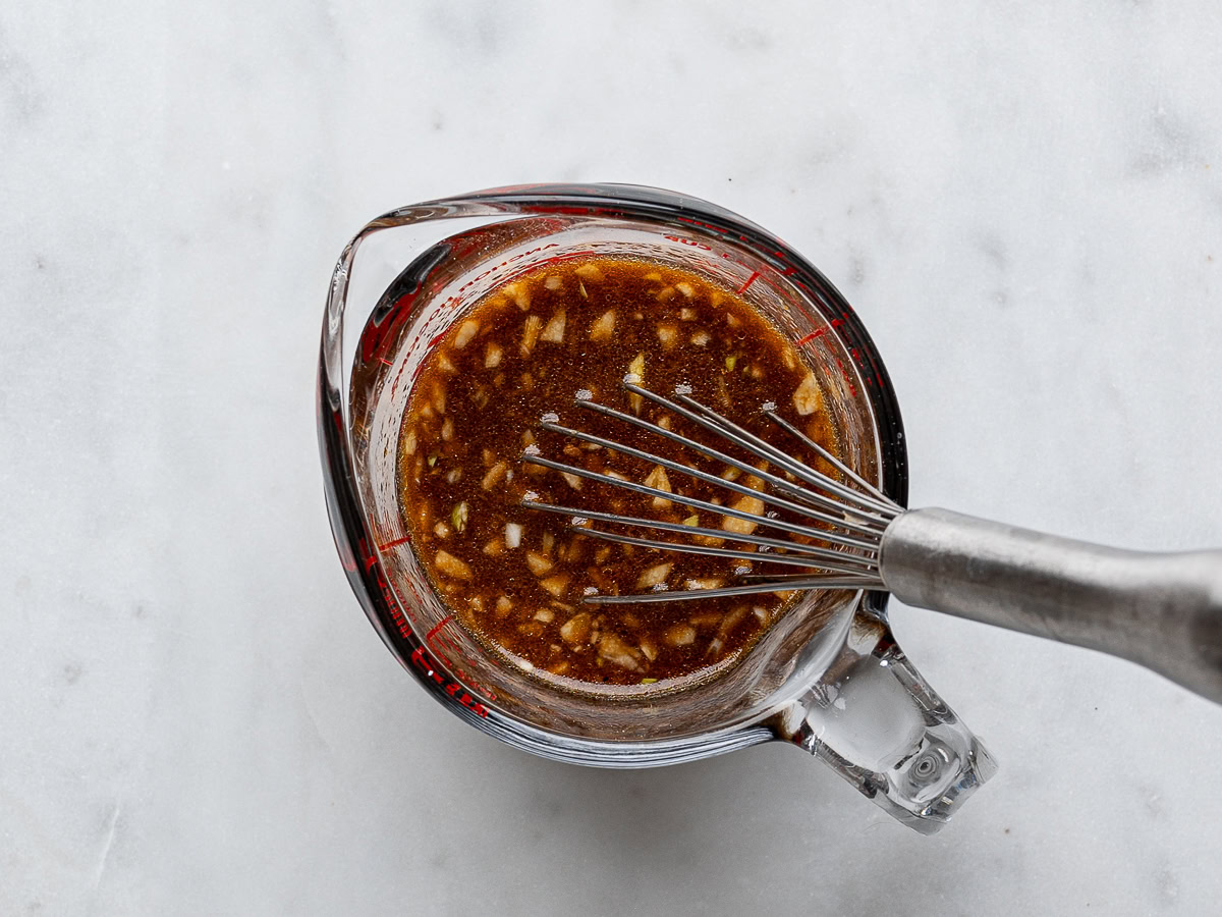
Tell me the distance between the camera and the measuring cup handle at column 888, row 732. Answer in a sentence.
The measuring cup handle at column 888, row 732 has a depth from the camera of 33.3 cm.
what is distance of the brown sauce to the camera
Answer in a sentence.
From where the picture was taken, the brown sauce is about 36.8 cm away.
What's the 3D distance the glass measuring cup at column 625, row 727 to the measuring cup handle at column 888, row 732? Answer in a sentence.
A string stretched from the glass measuring cup at column 625, row 727 to the measuring cup handle at column 888, row 732 would measure 5.7 cm.
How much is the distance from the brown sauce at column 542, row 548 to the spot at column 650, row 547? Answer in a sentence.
The actual distance between the brown sauce at column 542, row 548 and the spot at column 650, row 547 is close to 2.3 cm.
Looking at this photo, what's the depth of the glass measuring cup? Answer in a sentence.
From where the picture was taken, the glass measuring cup is about 36.1 cm away.
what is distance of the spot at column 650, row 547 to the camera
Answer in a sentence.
The scene depth at the spot at column 650, row 547 is 36.3 cm.
